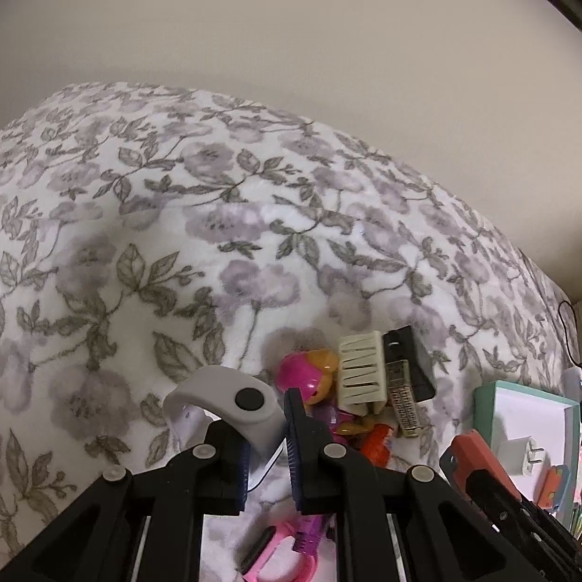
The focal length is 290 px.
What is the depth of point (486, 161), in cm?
30.9
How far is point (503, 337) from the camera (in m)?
0.27
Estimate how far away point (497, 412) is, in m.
0.23
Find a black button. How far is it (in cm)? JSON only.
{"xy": [248, 399], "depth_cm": 9.7}
